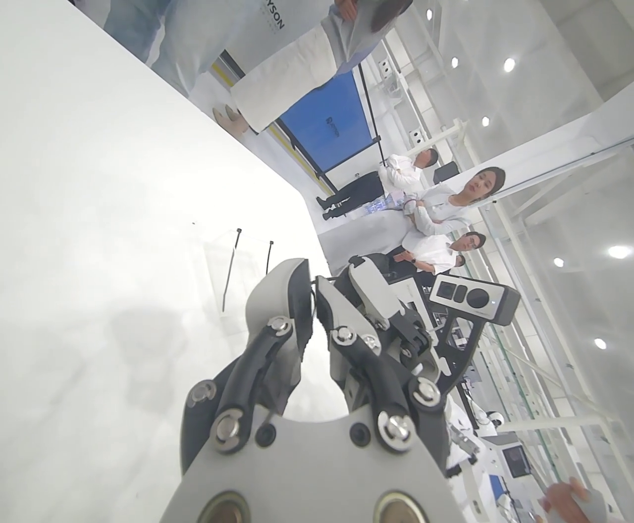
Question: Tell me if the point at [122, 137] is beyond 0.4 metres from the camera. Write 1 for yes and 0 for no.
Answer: 0

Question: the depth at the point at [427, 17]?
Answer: 3.25 metres

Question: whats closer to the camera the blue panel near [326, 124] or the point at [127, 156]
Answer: The point at [127, 156]

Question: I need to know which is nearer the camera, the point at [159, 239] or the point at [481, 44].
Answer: The point at [159, 239]

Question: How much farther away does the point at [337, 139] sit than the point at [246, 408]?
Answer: 2.64 metres

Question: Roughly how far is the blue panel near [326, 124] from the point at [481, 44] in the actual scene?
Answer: 2.39 metres

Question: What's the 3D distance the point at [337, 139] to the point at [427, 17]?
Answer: 2.80 metres

